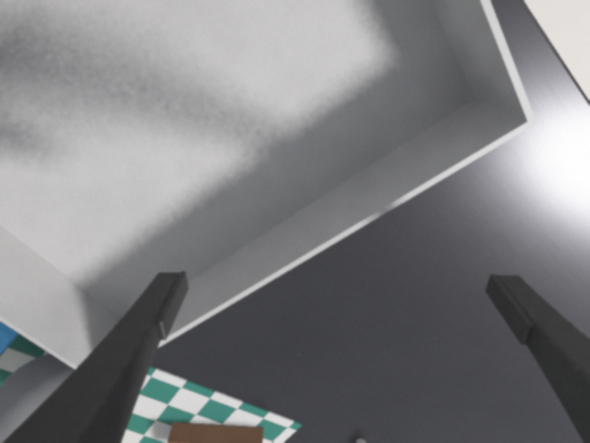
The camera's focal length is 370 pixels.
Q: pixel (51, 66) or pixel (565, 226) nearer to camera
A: Pixel (51, 66).
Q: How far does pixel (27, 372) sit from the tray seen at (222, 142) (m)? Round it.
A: Roughly 0.15 m.
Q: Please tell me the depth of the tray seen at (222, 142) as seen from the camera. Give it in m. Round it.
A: Roughly 0.15 m.
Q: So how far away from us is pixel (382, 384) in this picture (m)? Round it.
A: Roughly 0.23 m.
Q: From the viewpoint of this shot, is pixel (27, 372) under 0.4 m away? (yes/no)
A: Yes.
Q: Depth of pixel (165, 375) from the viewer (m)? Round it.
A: Roughly 0.22 m.
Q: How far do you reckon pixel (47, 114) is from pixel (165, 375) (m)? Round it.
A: Roughly 0.16 m.
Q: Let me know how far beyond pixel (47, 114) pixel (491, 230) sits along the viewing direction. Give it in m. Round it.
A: Roughly 0.03 m.
